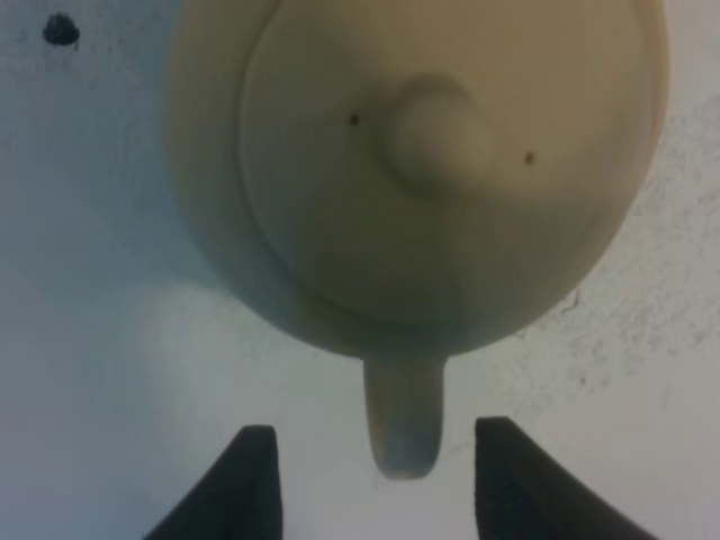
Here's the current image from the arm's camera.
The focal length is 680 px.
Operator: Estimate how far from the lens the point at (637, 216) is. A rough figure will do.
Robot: 7 in from the camera.
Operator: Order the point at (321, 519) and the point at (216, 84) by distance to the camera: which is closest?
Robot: That would be the point at (216, 84).
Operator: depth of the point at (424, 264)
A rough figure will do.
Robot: Looks like 4 in.
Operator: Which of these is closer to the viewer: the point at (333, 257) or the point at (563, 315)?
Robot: Should be the point at (333, 257).
